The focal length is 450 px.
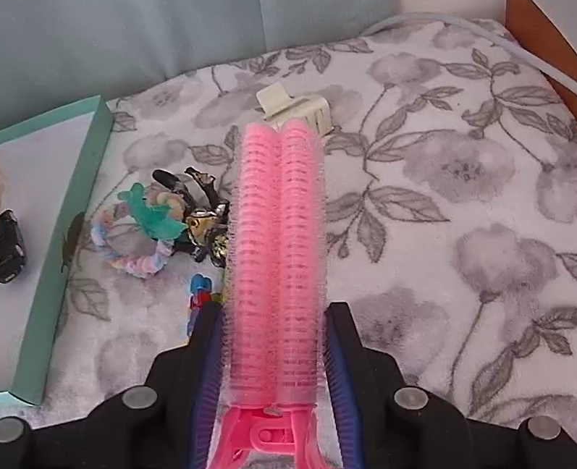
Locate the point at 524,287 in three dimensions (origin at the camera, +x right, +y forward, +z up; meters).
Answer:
(0.131, 0.223, -0.032)

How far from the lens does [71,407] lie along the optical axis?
0.24 metres

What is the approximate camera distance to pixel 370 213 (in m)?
0.28

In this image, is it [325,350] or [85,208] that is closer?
[325,350]

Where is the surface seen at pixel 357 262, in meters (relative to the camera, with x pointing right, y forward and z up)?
(0.040, 0.260, -0.017)

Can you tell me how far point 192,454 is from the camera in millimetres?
69

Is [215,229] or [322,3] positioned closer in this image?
[215,229]

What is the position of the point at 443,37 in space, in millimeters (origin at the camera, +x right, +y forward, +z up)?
(146, 366, 179)

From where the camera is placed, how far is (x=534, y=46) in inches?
12.71

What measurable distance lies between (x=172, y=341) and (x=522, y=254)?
0.697 feet

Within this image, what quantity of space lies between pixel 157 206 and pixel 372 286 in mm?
141

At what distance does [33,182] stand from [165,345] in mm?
248

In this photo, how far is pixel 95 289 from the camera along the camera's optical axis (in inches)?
11.61

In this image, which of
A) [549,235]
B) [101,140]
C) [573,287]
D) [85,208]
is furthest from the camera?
[101,140]

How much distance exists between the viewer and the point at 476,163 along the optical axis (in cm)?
27.9

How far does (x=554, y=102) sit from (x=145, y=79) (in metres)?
0.38

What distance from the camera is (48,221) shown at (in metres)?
0.35

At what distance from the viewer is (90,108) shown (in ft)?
1.32

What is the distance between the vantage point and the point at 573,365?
0.622ft

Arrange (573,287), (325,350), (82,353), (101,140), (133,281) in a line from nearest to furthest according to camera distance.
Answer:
1. (325,350)
2. (573,287)
3. (82,353)
4. (133,281)
5. (101,140)

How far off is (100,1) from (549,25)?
15.27 inches

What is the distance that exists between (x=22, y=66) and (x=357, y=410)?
46.0 centimetres

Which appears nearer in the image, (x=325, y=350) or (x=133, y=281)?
(x=325, y=350)
